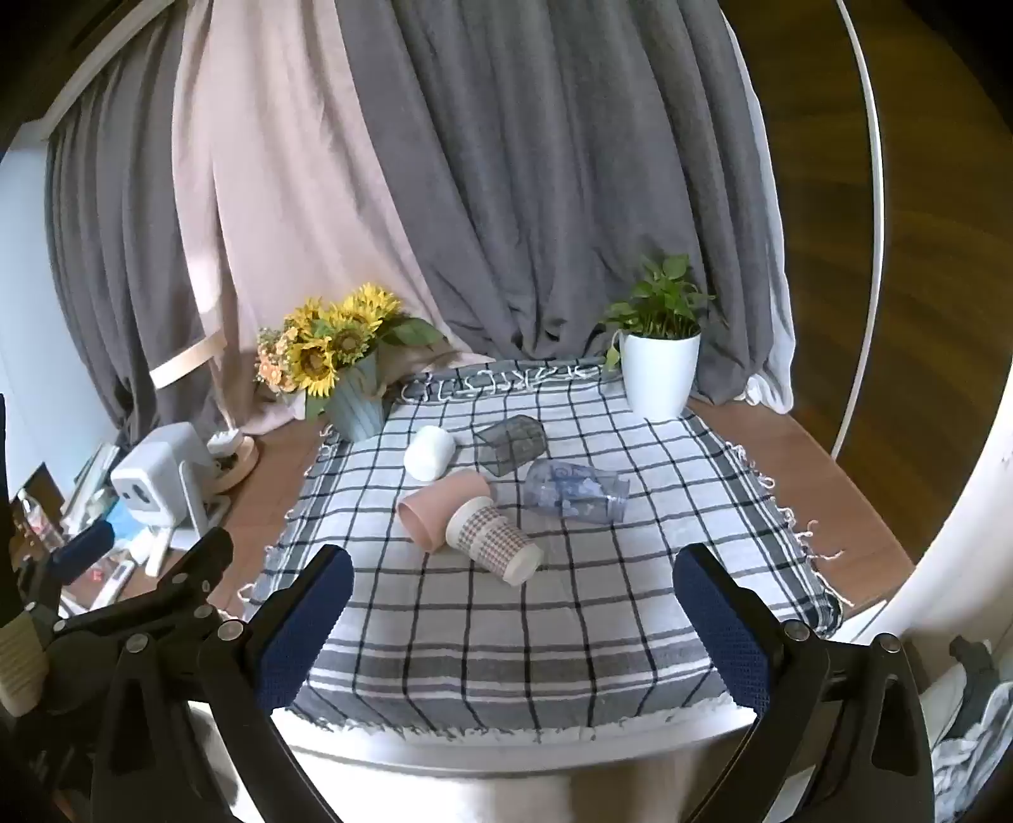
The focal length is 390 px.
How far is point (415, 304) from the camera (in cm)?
71.8
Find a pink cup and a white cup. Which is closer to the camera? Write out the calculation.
Pink cup: at (437, 507), depth ≈ 44.0 cm
White cup: at (429, 451), depth ≈ 55.7 cm
Depths: 44.0 < 55.7
Closer to the camera: pink cup
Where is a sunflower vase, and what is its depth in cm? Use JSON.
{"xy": [358, 406], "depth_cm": 66.0}
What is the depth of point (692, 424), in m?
0.608
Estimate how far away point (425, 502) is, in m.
0.439
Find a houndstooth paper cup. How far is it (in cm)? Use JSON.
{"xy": [494, 542], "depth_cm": 39.6}
